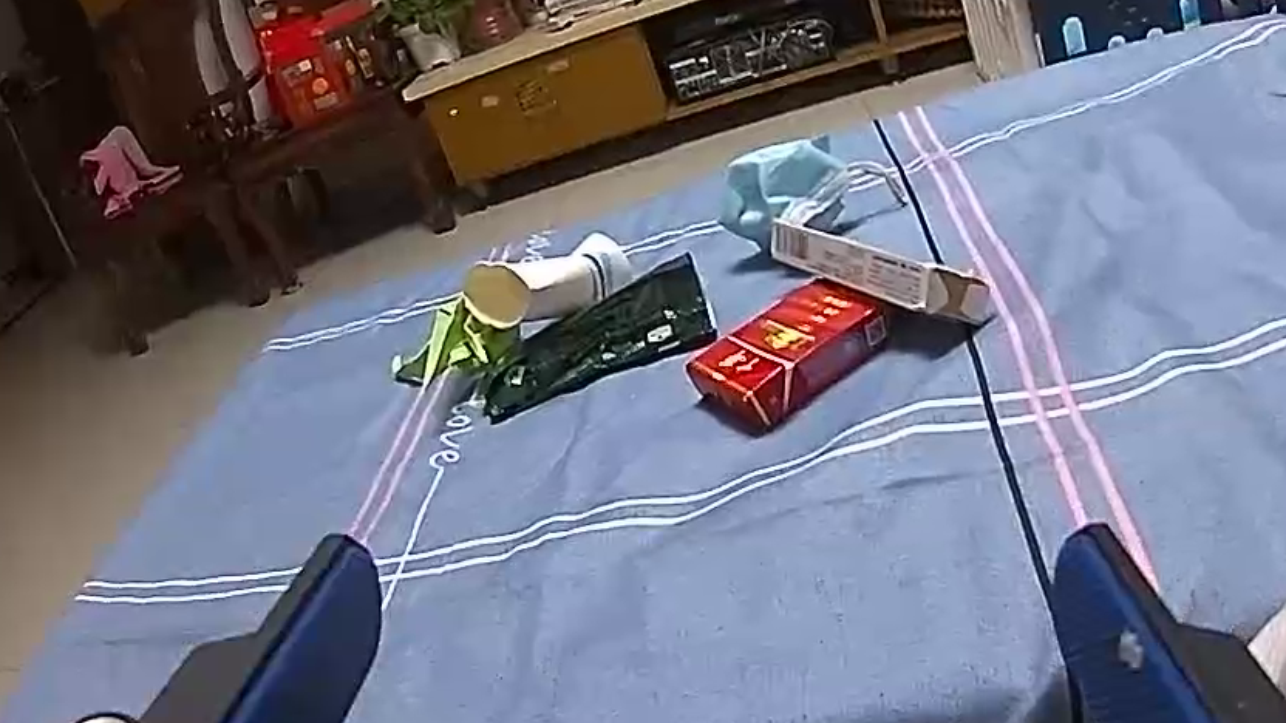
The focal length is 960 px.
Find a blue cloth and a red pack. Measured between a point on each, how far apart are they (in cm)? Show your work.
Blue cloth: at (699, 688), depth ≈ 31.1 cm
Red pack: at (818, 332), depth ≈ 46.2 cm
Offset in the image plane ≈ 12.9 cm
Depth offset = 46.2 − 31.1 = 15.1 cm
Distance = √(offset in the image plane² + depth offset²) = √(12.9² + 15.1²) = 19.9 cm
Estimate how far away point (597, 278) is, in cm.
55.9
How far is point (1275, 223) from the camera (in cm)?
43.9
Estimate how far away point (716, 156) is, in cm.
233.7
